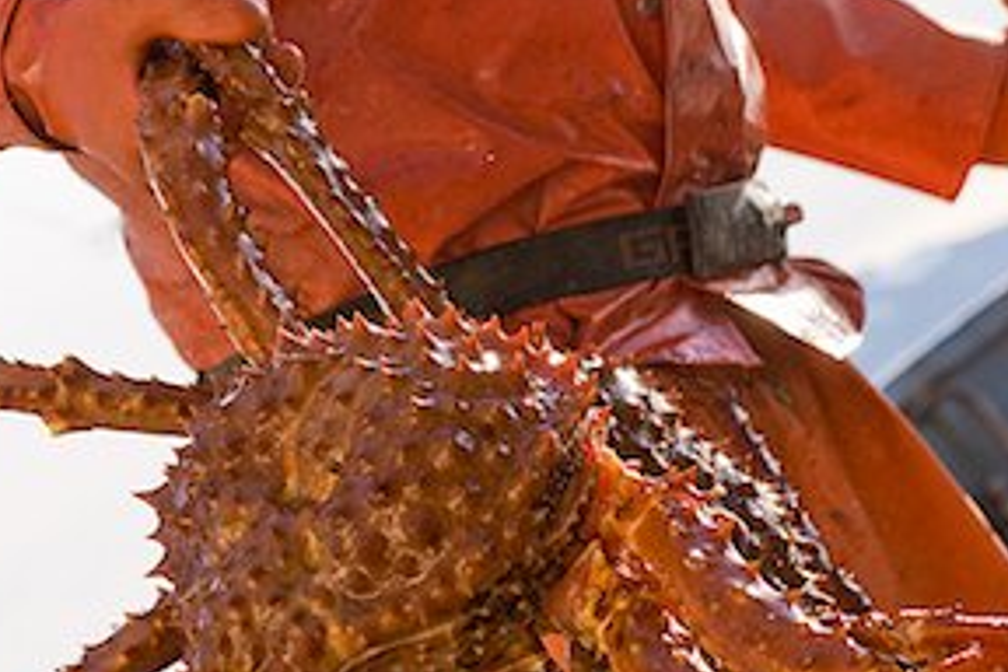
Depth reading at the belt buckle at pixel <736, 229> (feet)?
Around 7.6 feet.
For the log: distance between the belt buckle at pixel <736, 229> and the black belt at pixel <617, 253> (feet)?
Around 0.3 feet.
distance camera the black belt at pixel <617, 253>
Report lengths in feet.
Around 7.5 feet.
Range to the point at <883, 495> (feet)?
Around 7.7 feet.
